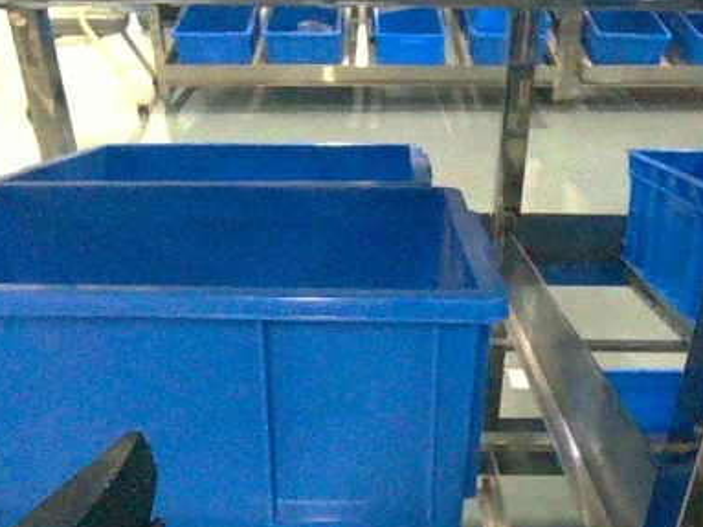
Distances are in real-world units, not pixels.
From pixel (397, 358) to pixel (245, 430) it is 0.10 m.
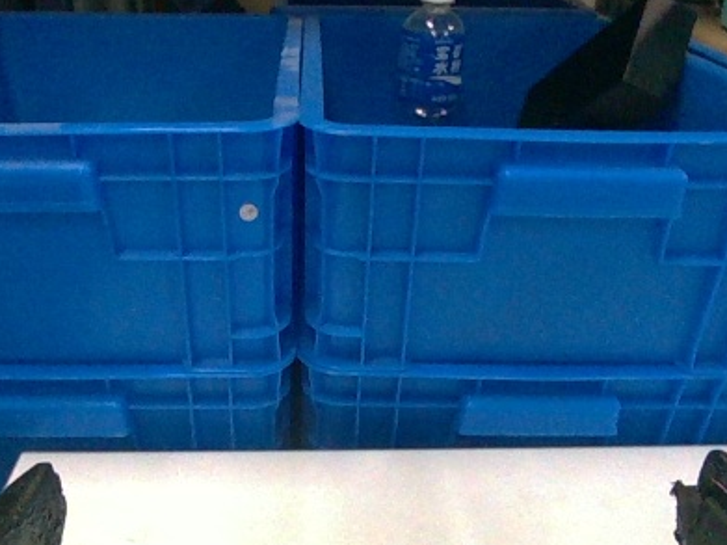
From pixel (471, 346) to pixel (110, 185) it is 0.24 m.
